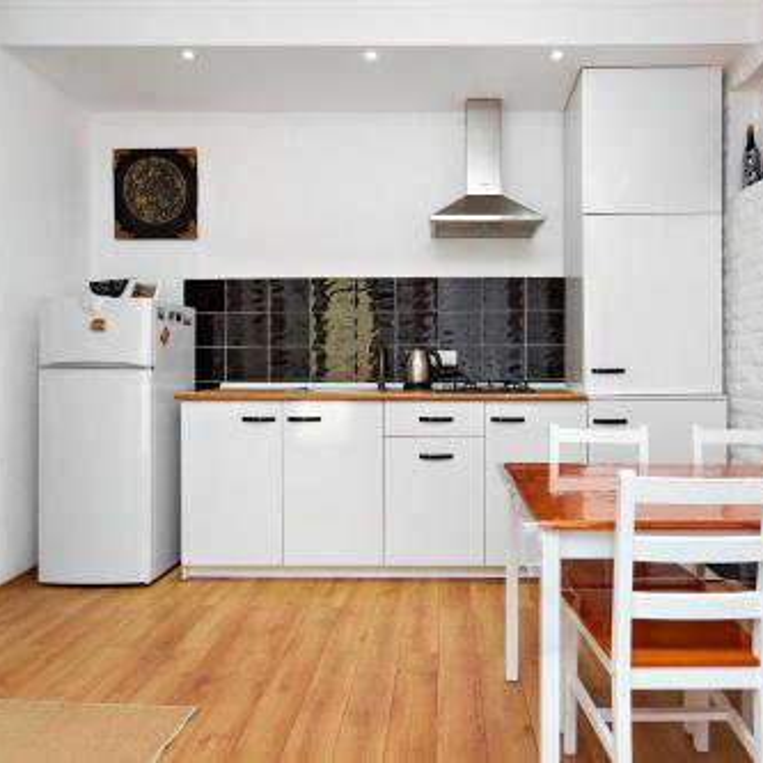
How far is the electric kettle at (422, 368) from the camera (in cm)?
417.6
